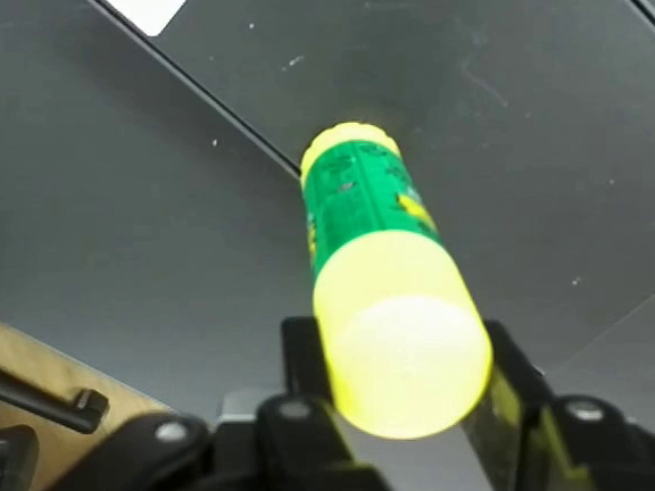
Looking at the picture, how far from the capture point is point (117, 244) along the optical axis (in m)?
0.354

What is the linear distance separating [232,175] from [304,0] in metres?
0.119

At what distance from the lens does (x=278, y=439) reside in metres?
0.118

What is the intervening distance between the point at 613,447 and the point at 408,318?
4.2 cm

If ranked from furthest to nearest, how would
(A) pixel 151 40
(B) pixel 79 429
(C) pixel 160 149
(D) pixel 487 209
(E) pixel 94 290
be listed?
1. (B) pixel 79 429
2. (E) pixel 94 290
3. (C) pixel 160 149
4. (D) pixel 487 209
5. (A) pixel 151 40

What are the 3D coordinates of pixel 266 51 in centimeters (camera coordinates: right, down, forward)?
(-1.8, -5.5, 23.8)

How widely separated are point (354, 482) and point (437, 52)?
164 millimetres

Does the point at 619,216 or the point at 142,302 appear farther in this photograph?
the point at 142,302

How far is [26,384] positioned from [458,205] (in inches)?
44.30

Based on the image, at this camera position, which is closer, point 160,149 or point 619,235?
point 619,235

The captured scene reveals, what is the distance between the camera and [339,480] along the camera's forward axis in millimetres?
101

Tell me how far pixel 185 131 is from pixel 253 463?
0.230 meters

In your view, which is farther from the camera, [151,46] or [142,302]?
[142,302]

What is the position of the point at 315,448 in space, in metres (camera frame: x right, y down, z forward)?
(-0.002, 0.028, 0.116)

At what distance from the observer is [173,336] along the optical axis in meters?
0.375

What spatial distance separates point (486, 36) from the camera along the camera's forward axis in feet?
0.782

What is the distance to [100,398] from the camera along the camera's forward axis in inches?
52.52

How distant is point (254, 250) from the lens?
1.167 feet

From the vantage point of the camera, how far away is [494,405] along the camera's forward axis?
6.00 inches

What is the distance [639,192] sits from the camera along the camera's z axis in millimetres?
260

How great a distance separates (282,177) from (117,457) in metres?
0.238

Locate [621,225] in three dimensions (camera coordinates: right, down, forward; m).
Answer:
(0.089, -0.006, 0.265)

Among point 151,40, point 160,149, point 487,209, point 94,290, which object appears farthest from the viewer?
point 94,290
